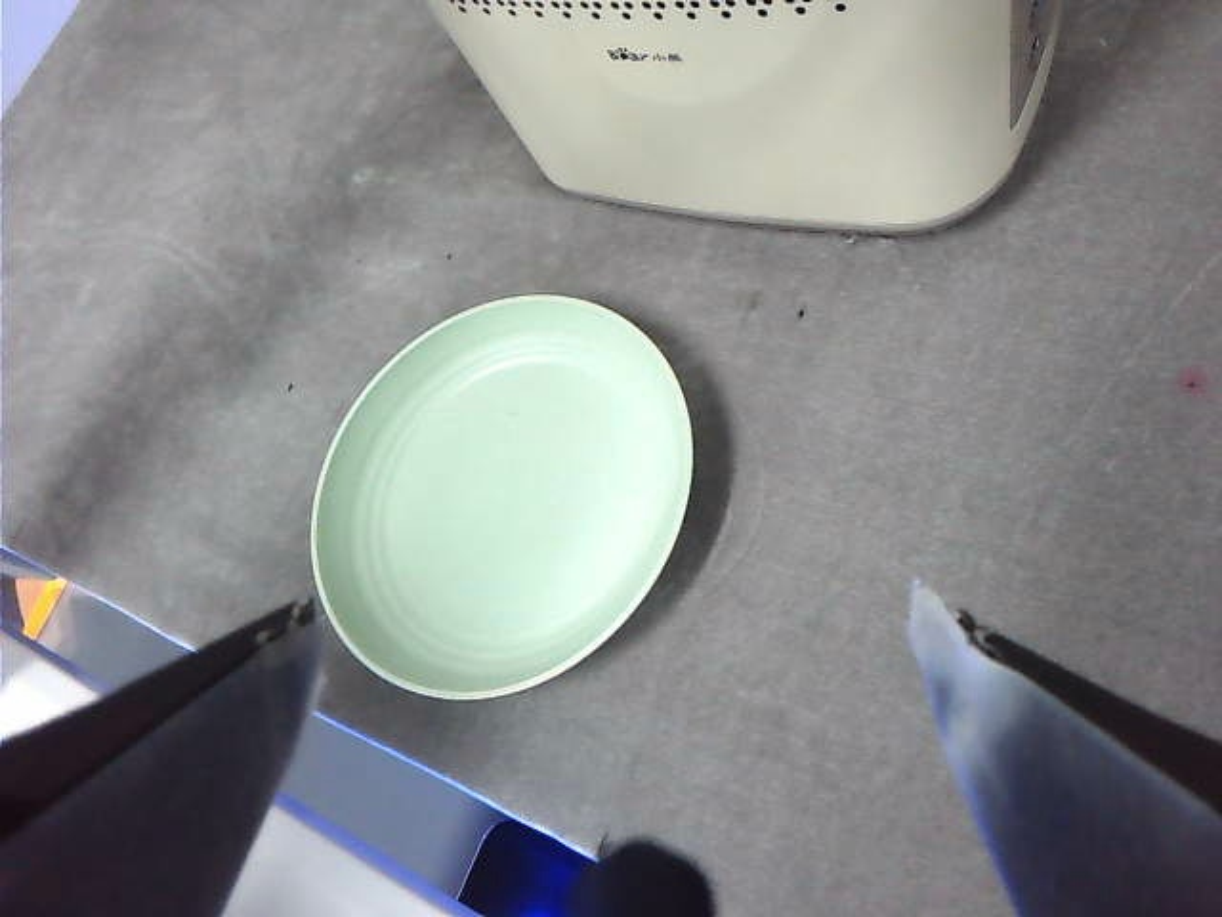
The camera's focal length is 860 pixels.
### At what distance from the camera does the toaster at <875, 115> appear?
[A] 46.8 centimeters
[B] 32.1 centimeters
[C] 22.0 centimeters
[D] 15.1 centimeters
B

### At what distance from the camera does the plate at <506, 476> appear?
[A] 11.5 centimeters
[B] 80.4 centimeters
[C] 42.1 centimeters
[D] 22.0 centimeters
C

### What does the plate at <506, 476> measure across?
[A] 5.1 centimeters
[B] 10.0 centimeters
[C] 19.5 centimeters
C

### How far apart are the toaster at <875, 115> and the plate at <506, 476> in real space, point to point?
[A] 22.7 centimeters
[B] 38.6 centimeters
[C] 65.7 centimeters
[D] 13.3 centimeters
A

